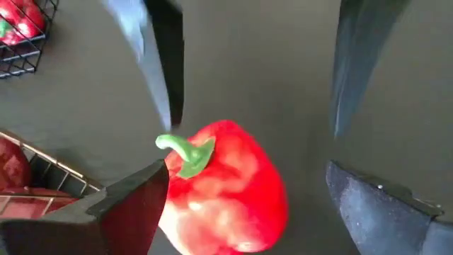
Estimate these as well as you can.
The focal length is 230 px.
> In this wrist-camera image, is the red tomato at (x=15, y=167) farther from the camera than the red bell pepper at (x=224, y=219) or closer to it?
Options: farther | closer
farther
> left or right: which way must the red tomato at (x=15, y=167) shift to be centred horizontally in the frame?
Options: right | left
right
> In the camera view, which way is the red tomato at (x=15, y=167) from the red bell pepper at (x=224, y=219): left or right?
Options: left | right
left
